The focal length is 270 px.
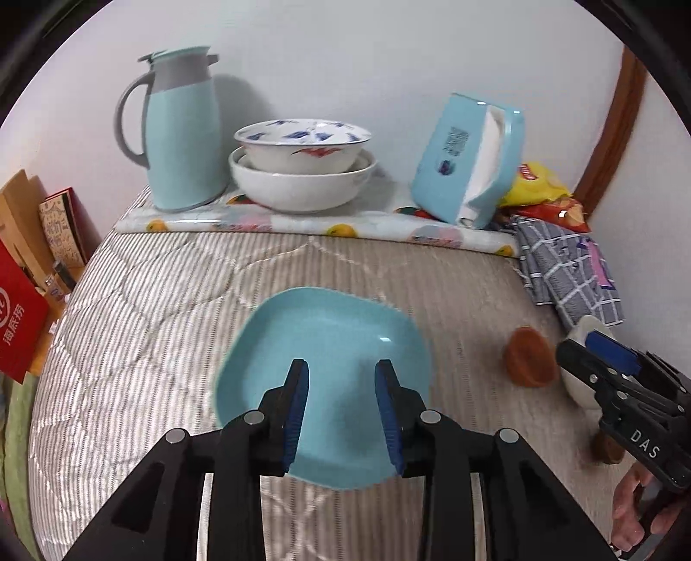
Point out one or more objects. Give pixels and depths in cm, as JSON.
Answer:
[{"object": "brown bowl", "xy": [529, 356], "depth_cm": 23.3}, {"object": "floral mat", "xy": [302, 222], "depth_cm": 30.2}, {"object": "teal thermos jug", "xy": [182, 130], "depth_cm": 23.8}, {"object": "light blue squarish plate", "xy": [328, 358], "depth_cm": 21.4}]

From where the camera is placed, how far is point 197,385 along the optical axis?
0.193 meters

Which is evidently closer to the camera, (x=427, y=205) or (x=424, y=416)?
(x=424, y=416)

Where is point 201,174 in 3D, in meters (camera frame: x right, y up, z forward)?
(-0.194, 0.175, 0.303)

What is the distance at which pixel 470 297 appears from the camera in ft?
0.963

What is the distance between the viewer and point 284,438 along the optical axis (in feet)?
0.227

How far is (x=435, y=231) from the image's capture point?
0.319 meters

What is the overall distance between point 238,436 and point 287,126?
1.400 feet

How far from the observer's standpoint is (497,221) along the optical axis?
393 millimetres

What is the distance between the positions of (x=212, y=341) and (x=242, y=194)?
0.243m

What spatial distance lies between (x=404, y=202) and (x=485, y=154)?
15.9 centimetres

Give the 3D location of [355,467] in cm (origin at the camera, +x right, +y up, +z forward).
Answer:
(1.0, -11.6, 15.8)

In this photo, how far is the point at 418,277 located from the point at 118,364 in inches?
13.33

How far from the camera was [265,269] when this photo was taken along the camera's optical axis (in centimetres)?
27.8

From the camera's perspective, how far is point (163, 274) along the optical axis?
255mm

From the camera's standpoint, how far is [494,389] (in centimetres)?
22.3

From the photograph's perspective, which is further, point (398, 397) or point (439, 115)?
point (439, 115)

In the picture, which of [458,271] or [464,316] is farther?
[458,271]
